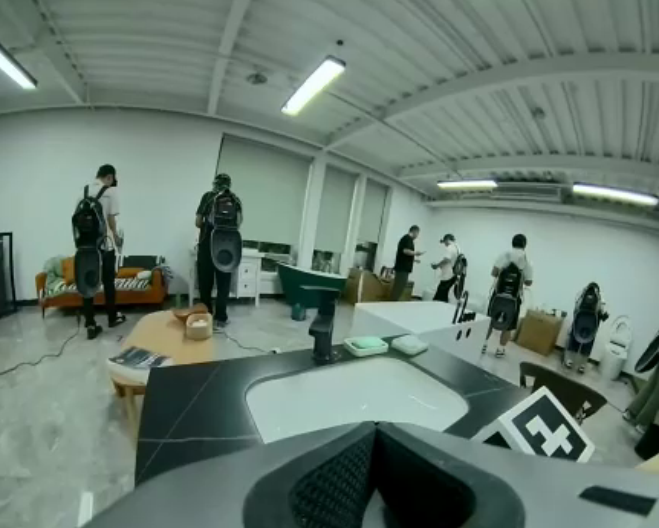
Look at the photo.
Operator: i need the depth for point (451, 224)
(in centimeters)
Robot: 466.9
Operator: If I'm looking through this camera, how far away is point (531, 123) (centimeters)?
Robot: 185.8
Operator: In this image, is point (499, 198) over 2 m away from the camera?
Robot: yep
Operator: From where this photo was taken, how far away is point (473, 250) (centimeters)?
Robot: 420.7
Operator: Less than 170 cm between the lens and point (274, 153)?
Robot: nope
